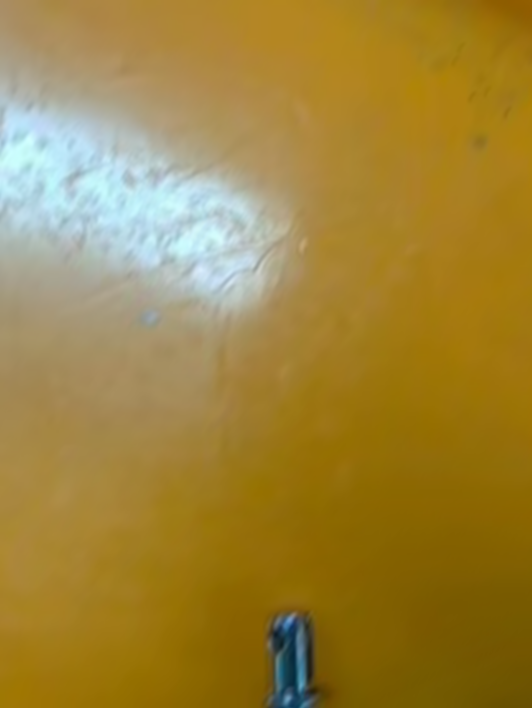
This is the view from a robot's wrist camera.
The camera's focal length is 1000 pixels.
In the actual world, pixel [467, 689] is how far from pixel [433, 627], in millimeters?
9 mm.
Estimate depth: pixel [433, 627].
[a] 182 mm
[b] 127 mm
[b] 127 mm
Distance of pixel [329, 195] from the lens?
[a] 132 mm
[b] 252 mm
[a] 132 mm
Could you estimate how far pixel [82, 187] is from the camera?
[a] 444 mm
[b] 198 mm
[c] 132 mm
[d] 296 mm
[c] 132 mm
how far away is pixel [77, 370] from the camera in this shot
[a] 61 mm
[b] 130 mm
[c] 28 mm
[b] 130 mm
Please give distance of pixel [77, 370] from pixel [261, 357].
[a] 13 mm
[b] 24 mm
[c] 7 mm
[b] 24 mm
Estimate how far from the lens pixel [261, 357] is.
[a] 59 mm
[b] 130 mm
[b] 130 mm
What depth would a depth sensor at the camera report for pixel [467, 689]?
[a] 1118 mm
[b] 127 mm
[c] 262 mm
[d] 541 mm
[b] 127 mm
